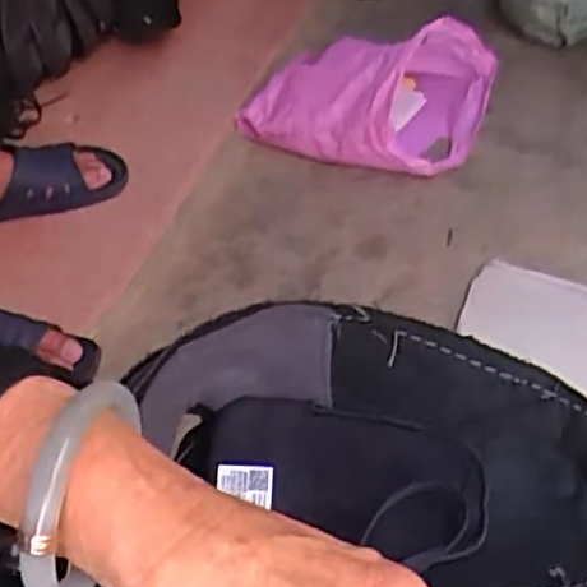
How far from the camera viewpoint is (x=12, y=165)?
1.023 m

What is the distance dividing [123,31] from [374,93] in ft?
1.459

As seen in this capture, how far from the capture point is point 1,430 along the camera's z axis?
23.1 centimetres

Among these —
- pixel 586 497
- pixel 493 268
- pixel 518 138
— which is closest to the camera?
pixel 586 497

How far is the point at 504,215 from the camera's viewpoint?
1.063 metres

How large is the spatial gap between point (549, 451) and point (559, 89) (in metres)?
0.958

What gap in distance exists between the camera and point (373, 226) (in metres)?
1.066

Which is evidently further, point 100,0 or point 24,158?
point 100,0

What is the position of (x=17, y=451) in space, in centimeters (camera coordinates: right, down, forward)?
(-7.4, 4.2, 22.7)

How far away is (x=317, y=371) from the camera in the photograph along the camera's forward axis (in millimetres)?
404

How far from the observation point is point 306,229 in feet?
3.549

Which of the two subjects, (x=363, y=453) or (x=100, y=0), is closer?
(x=363, y=453)

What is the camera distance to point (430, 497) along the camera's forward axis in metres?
0.371

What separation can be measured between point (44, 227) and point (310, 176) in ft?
1.097

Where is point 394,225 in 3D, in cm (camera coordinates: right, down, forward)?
(12.5, -8.3, 106.3)

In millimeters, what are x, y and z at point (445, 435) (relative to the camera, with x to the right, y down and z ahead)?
(72, 67, 396)

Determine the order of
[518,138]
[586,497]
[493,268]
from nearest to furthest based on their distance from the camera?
[586,497]
[493,268]
[518,138]

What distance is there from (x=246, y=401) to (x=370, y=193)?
0.698 meters

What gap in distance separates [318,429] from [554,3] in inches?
39.34

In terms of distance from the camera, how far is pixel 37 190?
105.4cm

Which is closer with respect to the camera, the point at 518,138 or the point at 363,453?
the point at 363,453

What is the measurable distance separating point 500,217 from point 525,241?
0.059 meters

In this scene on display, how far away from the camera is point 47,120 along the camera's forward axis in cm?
123.6
